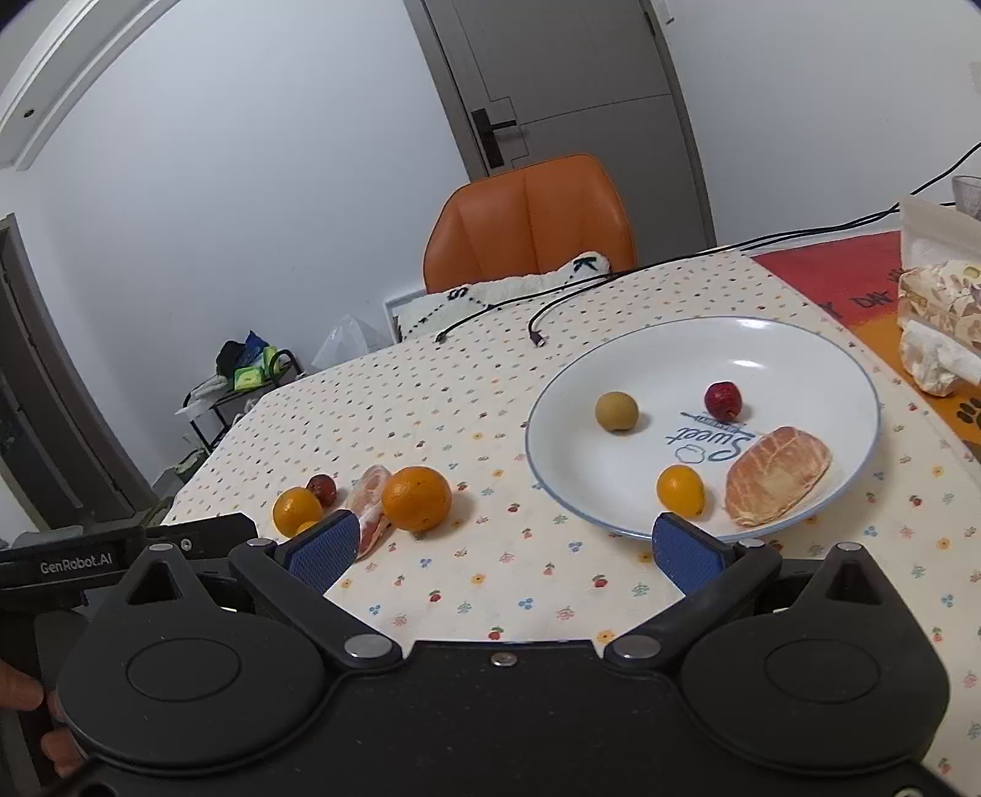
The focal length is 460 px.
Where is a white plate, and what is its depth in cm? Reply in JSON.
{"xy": [797, 343], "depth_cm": 25.6}
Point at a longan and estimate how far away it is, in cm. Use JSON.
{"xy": [616, 411], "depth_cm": 27.9}
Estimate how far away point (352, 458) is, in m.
0.39
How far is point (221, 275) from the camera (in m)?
1.72
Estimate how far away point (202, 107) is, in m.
1.32
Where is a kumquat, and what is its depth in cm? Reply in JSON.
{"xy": [679, 488], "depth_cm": 21.1}
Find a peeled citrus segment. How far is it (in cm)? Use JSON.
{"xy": [777, 475], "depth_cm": 19.1}
